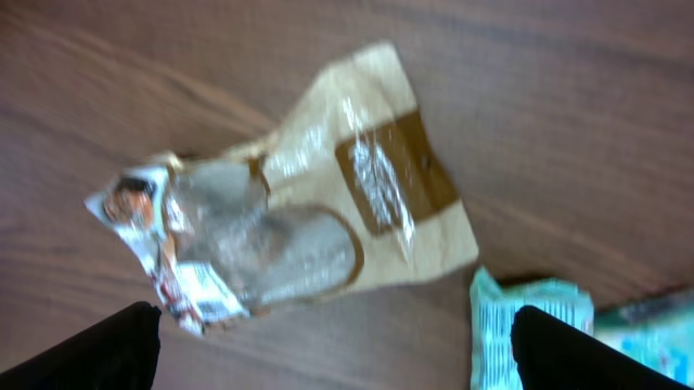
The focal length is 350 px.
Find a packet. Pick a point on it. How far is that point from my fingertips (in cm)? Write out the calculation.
Where the fingertips would meet: at (343, 322), depth ~ 9.5 cm
Packet: at (315, 217), depth ~ 23.1 cm
Ahead = object depth - fingertip depth = 23.1 - 9.5 = 13.6 cm
Right of the fingertips ~ -1.9 cm
Down from the fingertips ~ -1.9 cm
Distance = sqrt(ahead**2 + right**2 + down**2) = sqrt(13.6**2 + (-1.9)**2 + (-1.9)**2) = 13.9 cm
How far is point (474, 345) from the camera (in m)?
0.24
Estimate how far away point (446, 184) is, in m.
0.23
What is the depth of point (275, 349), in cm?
28.0
